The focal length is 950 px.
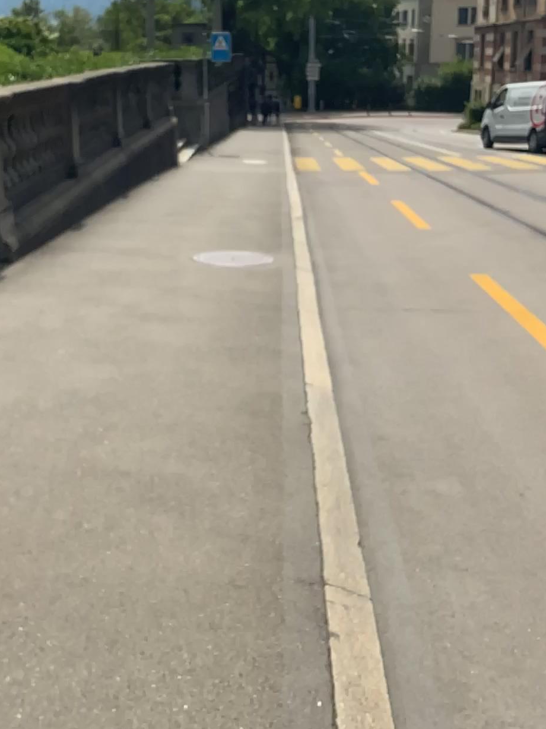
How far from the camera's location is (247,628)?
2619 millimetres

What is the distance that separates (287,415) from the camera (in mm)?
4292

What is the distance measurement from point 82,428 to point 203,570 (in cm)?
125

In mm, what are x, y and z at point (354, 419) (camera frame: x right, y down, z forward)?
(362, 244, 4325)

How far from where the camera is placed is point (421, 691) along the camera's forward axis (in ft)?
8.28

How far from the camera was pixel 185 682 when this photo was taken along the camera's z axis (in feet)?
7.77

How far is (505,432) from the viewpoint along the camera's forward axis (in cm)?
424

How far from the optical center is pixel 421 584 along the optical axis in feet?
10.0

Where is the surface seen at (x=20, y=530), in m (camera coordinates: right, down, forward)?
(-0.82, 0.54, 3.08)

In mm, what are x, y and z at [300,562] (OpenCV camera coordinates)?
(84, 608, 3015)

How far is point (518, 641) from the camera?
2.76 metres

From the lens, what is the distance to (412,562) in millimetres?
3191

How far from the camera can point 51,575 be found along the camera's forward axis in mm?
2824
